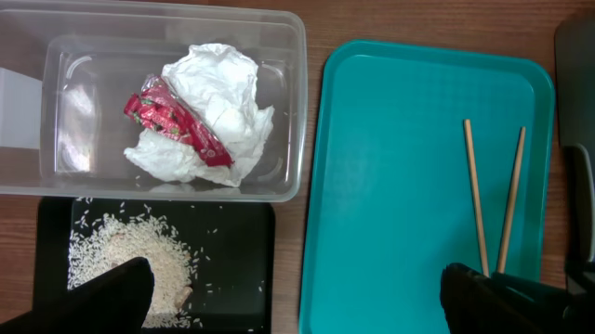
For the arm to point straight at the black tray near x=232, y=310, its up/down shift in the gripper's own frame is 25.9 cm down.
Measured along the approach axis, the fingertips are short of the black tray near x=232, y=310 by 19.3 cm.
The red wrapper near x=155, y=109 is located 31.6 cm from the end effector's fingertips.
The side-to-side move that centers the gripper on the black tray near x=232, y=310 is 8.3 cm to the left.
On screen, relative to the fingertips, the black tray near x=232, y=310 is lower.
